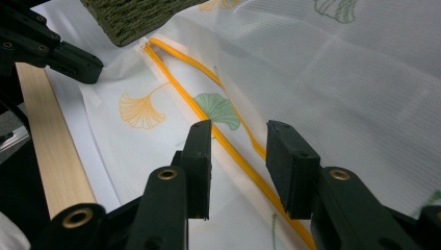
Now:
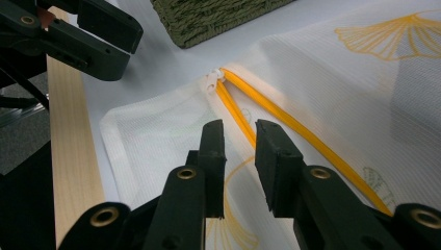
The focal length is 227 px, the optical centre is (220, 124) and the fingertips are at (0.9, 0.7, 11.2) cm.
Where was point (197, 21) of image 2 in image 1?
[126, 26]
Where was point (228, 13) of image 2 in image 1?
[146, 19]
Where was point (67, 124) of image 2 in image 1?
[43, 120]
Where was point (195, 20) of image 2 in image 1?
[124, 26]
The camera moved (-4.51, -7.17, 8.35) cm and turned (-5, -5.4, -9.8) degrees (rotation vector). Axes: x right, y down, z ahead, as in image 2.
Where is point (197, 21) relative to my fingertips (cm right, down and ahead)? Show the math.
Match in image 1: (126, 26)
Lens distortion: small
Without the rotation = (126, 26) rotated by (5, 5.4, 9.8) degrees = (166, -8)
Disparity in x = 166 - 197 = -31 px
Pixels from centre = 166 - 220 = -54 px
Depth = (focal length · move right - pixels from centre · move ahead) / disparity = (227 · (-4.51) - (-54) · 8.35) / (-31) = (-1023.77 - (-450.9)) / (-31) = -572.87 / (-31) = 18.5 cm
Right of the camera = (x - centre x) · depth / focal length = (197 - 220) · 18.5 / 227 = -1.9 cm
Down from the camera = (y - centre y) · depth / focal length = (21 - 124) · 18.5 / 227 = -8.4 cm
From the fingertips = (right, down, depth) - fingertips = (-1.9, -8.4, 18.5) - (0.9, 0.7, 11.2) = (-2.8, -9.1, 7.3) cm
Between the fingers? no
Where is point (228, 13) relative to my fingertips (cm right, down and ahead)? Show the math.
Match in image 1: (146, 19)
Lens distortion: small
Without the rotation = (146, 19) rotated by (5, 5.4, 9.8) degrees = (187, -13)
Disparity in x = 187 - 228 = -41 px
Pixels from centre = 187 - 220 = -33 px
Depth = (focal length · move right - pixels from centre · move ahead) / disparity = (227 · (-4.51) - (-33) · 8.35) / (-41) = (-1023.77 - (-275.55)) / (-41) = -748.22 / (-41) = 18.2 cm
Right of the camera ≈ 0.7 cm
Down from the camera ≈ -9.0 cm
From the fingertips = (right, down, depth) - fingertips = (0.7, -9.0, 18.2) - (0.9, 0.7, 11.2) = (-0.2, -9.7, 7.0) cm
Between the fingers? no
